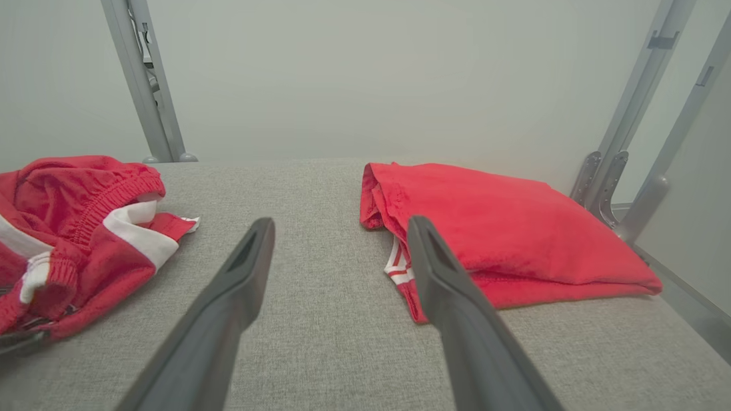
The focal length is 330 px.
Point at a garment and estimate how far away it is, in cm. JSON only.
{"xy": [42, 217], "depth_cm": 20.2}
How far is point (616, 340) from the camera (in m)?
0.201
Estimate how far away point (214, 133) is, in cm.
70.7
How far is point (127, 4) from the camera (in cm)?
57.2
